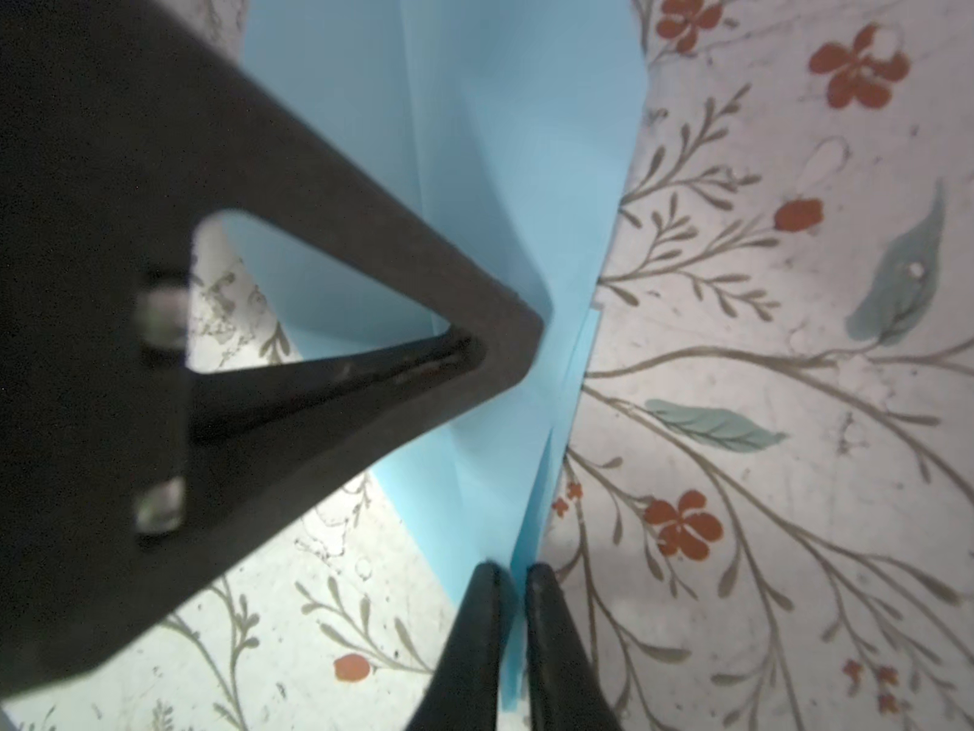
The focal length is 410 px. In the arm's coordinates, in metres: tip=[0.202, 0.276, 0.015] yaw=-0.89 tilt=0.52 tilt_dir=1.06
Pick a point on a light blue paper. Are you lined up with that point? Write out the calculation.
Light blue paper: at (513, 189)
Spot straight below the gripper: (515, 581)
Gap right in the picture ≈ 0.000 m
Gap up in the picture ≈ 0.087 m
Picture right, in the arm's axes = (cos(yaw), sin(yaw)) = (cos(-0.89), sin(-0.89)) = (0.629, -0.777)
Picture up, in the arm's axes = (-sin(yaw), cos(yaw)) = (0.777, 0.629)
Move = gap right × picture right + gap up × picture up = 0.000 × (0.629, -0.777) + 0.087 × (0.777, 0.629) = (0.068, 0.055) m
New position = tip + move = (0.202, 0.276) + (0.068, 0.055) = (0.270, 0.331) m
Distance to move = √(0.068² + 0.055²) = 0.087 m
Lined up (within 0.02 m)? 0.087 ≥ 0.02, so no
